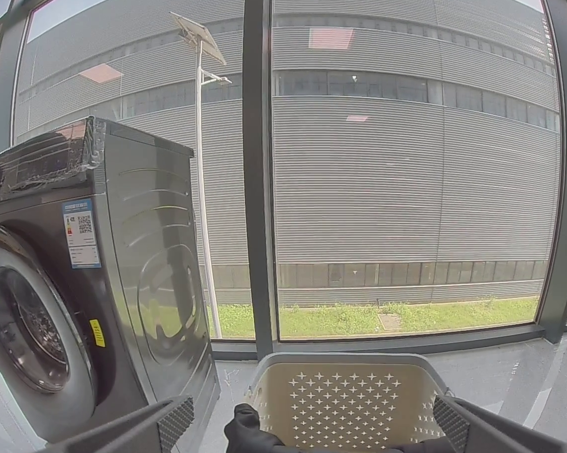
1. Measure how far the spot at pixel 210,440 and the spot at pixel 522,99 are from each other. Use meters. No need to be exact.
About 1.84 meters apart.
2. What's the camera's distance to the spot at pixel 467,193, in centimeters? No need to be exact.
The depth is 94 centimeters.
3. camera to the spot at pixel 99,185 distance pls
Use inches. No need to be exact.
14 inches from the camera.
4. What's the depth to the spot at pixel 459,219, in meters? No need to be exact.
Maybe 0.96 meters.
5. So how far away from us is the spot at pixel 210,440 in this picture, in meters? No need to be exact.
It's 0.60 meters away.
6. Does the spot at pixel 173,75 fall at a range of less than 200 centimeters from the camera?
Yep
